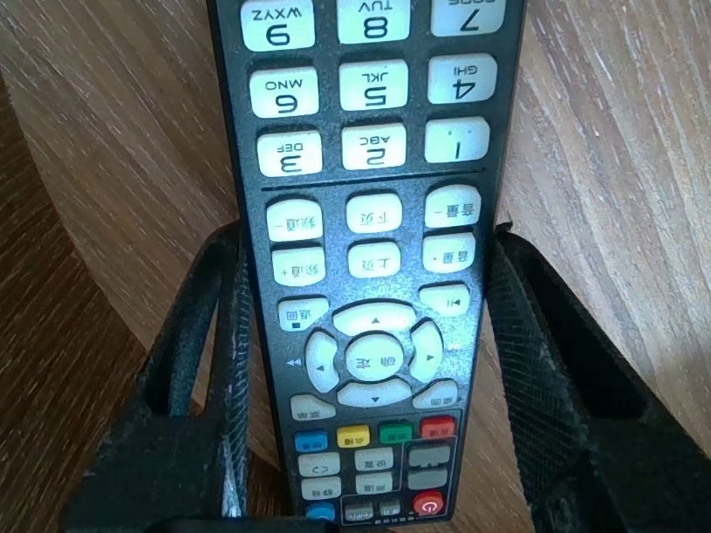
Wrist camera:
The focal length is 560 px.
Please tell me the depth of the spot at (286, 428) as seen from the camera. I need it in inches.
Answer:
Approximately 4.6 inches.
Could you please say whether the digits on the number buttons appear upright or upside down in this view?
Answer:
Upside down
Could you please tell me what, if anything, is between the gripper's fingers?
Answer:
A black remote control with mostly white buttons is between the gripper's fingers.
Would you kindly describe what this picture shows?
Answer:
A close-up view of a black remote control with white and coloured buttons between two dark gripper fingers, above a wood-grain surface.
